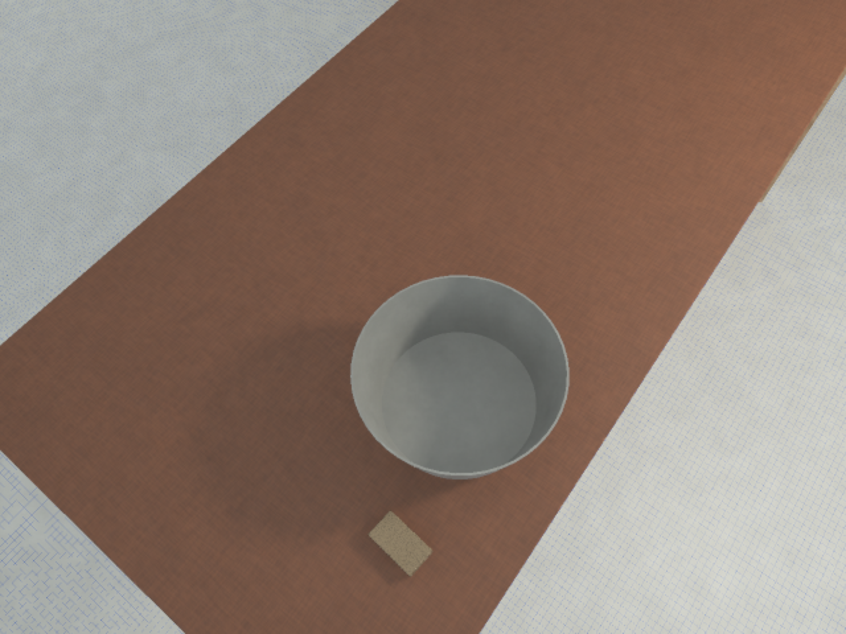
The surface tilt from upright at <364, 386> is 12°.
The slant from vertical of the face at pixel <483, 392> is 90°.
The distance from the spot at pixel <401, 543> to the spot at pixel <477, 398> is 19 cm.
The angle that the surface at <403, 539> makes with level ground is 0°.
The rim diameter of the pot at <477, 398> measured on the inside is 23 cm.
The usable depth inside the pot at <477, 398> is 10 cm.
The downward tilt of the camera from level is 61°.
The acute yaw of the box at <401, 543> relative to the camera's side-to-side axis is 43°.
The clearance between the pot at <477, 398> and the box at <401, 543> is 5 cm.
